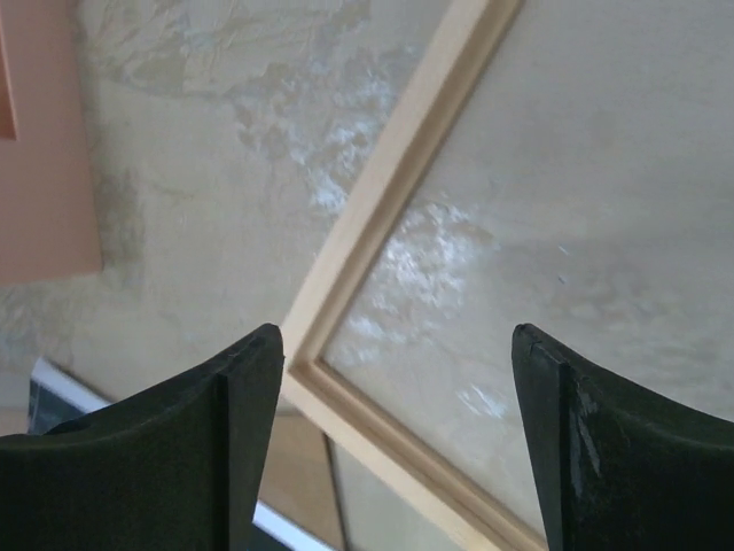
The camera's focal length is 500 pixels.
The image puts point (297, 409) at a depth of 27.4 centimetres.
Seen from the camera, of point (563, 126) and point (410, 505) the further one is point (410, 505).
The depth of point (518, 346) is 14.3 centimetres.
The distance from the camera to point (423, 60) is 23.1 centimetres.
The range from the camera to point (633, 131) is 19.7 centimetres.
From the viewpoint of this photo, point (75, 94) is 33.4 centimetres away.
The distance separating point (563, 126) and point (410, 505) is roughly 20.7 centimetres.
